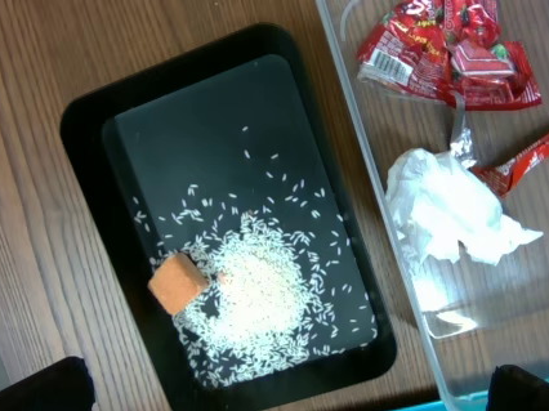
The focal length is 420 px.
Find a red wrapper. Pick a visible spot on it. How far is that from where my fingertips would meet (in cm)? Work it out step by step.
Where the fingertips would meet: at (287, 381), depth ≈ 9.5 cm
Red wrapper: at (411, 44), depth ≈ 29.8 cm
Forward = object depth - fingertip depth = 29.8 - 9.5 = 20.3 cm
Right of the fingertips ≈ 8.7 cm
Down from the fingertips ≈ -16.9 cm
Straight-line distance = √(forward² + right² + down²) = √(20.3² + 8.7² + (-16.9)²) = 27.8 cm
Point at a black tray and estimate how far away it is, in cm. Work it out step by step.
Position in the image: (130, 121)
Edge pixels: (166, 62), (301, 398)
Apparent span = √((301 - 166)² + (398 - 62)²) = 362 px
True span ≈ 27.6 cm
Distance from the camera = focal length · true span / apparent span = 420 · 27.6 / 362 = 32.0 cm
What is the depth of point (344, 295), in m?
0.345
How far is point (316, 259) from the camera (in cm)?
34.2
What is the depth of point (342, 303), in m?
0.346
